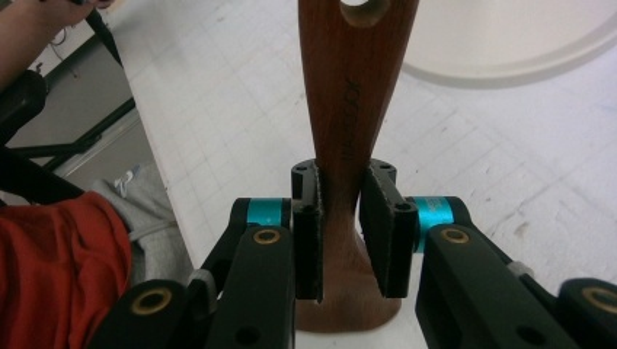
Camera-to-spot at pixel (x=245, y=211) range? 8.5 cm
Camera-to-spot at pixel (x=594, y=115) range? 20.0 cm
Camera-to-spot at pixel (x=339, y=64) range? 7.1 cm
